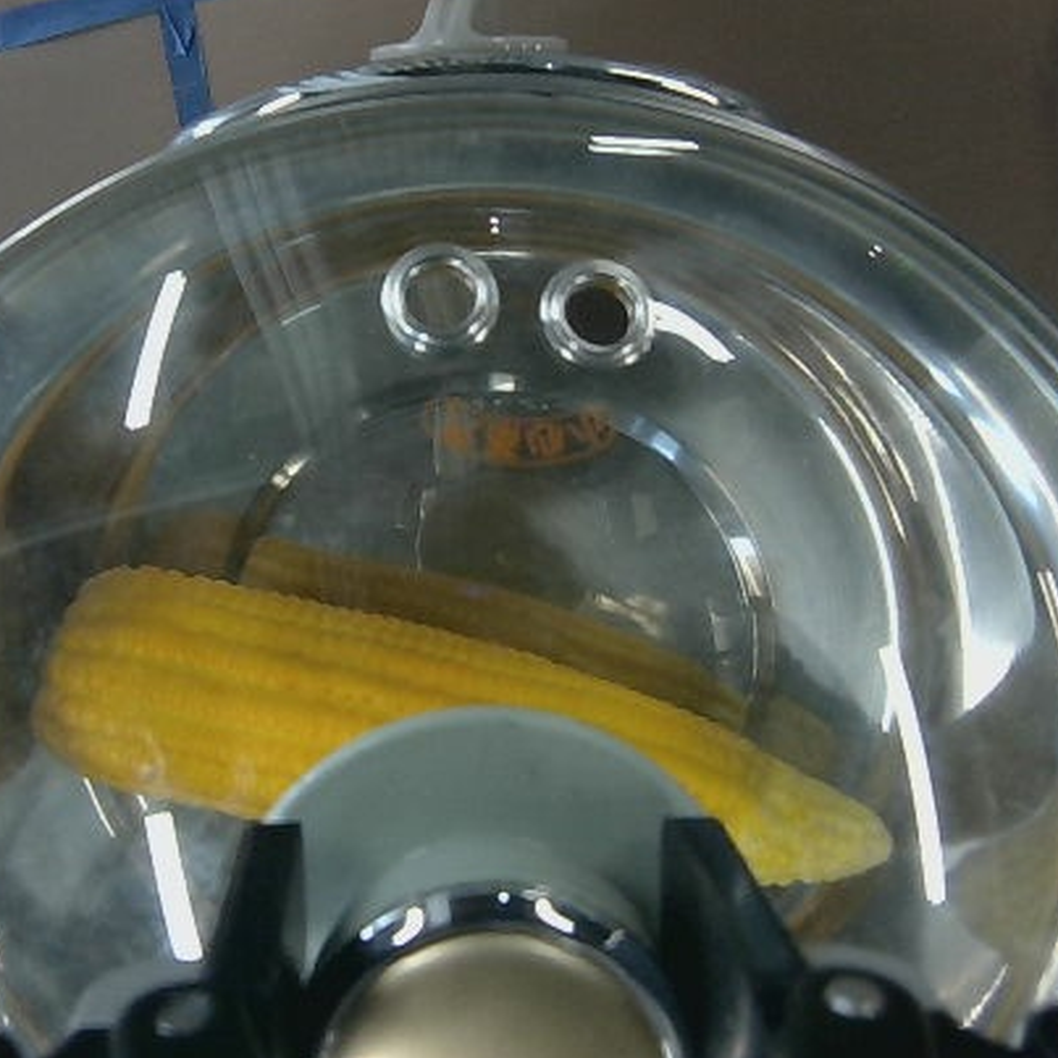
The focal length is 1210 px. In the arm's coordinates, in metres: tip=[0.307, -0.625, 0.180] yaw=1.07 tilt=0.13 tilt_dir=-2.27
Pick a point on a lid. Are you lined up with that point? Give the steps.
Lid: pixel (718, 515)
Going straight down, the gripper lands at: (481, 886)
Gap right in the picture ≈ 0.045 m
Gap up in the picture ≈ 0.034 m
Picture right, in the arm's axes = (cos(yaw), sin(yaw)) = (cos(1.07), sin(1.07)) = (0.480, 0.877)
Picture up, in the arm's axes = (-sin(yaw), cos(yaw)) = (-0.877, 0.480)
Move = gap right × picture right + gap up × picture up = 0.045 × (0.480, 0.877) + 0.034 × (-0.877, 0.480) = (-0.008, 0.056) m
Target = tip + move = (0.307, -0.625) + (-0.008, 0.056) = (0.299, -0.569) m
Distance to move = √((-0.008)² + 0.056²) = 0.057 m
Lined up (within 0.02 m)? 0.057 ≥ 0.02, so no
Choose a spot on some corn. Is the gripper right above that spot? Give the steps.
Corn: pixel (192, 689)
Going straight down, the gripper lands at: (481, 886)
Gap right in the picture ≈ -0.063 m
Gap up in the picture ≈ 0.003 m
Picture right, in the arm's axes = (cos(yaw), sin(yaw)) = (cos(1.07), sin(1.07)) = (0.480, 0.877)
Picture up, in the arm's axes = (-sin(yaw), cos(yaw)) = (-0.877, 0.480)
Move = gap right × picture right + gap up × picture up = -0.063 × (0.480, 0.877) + 0.003 × (-0.877, 0.480) = (-0.033, -0.054) m
Target = tip + move = (0.307, -0.625) + (-0.033, -0.054) = (0.274, -0.679) m
Distance to move = √((-0.033)² + (-0.054)²) = 0.063 m
Lined up (within 0.02 m)? 0.063 ≥ 0.02, so no
